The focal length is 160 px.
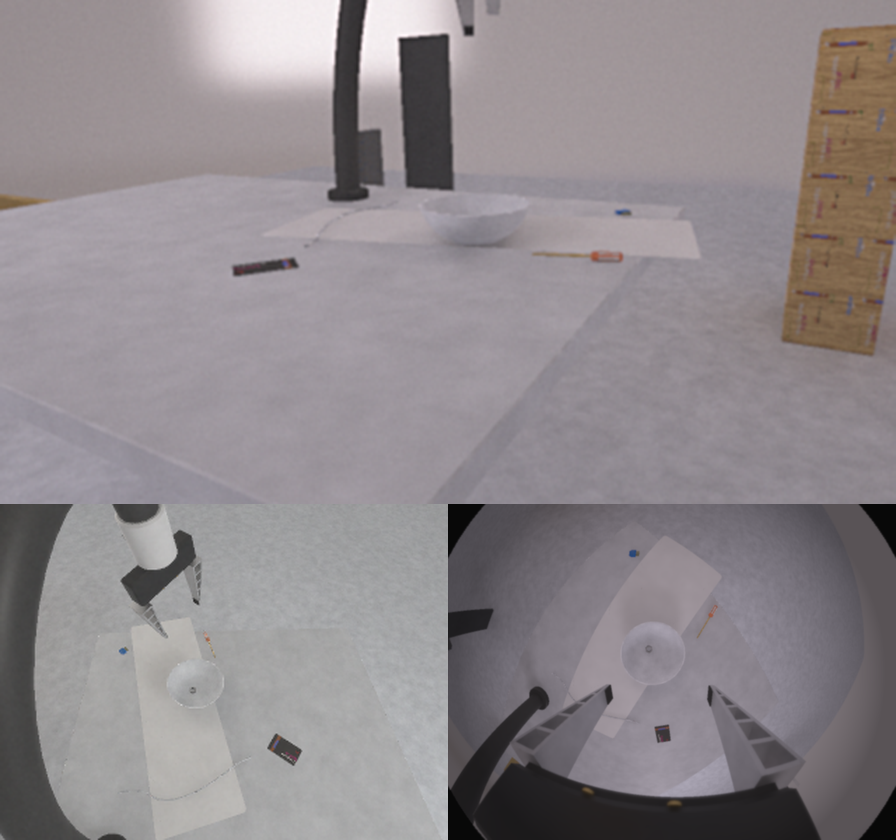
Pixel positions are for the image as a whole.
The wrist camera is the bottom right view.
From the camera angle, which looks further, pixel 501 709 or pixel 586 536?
pixel 501 709

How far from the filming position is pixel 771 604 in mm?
1165

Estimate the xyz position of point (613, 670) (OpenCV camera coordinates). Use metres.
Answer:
(-0.179, -0.005, 0.450)

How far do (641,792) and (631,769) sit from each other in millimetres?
252

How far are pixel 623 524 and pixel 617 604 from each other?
1022mm

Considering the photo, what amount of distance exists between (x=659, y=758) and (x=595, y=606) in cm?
63.1

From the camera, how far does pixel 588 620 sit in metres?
0.391

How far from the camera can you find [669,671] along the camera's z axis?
44.8 centimetres

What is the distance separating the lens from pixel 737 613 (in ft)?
3.758

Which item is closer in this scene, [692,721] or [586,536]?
[692,721]

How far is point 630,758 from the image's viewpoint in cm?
57.8

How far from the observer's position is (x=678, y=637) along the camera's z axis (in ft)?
1.331

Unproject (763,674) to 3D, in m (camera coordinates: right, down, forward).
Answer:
(0.367, 0.010, 0.554)

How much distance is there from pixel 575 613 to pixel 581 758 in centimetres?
60.1

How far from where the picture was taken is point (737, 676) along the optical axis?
533mm

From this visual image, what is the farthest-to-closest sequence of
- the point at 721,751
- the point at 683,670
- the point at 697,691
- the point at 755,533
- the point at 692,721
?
the point at 755,533, the point at 721,751, the point at 692,721, the point at 697,691, the point at 683,670

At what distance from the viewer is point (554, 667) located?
1.349ft
